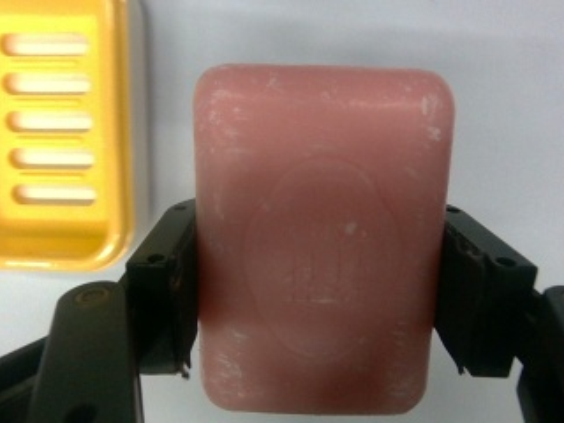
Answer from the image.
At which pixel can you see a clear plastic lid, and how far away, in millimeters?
There isn't a clear plastic lid in this view.
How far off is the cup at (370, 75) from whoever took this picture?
This photo doesn't show any cup.
What's the range from the camera to the pink soap bar at (323, 238)?
That's 68 millimetres.
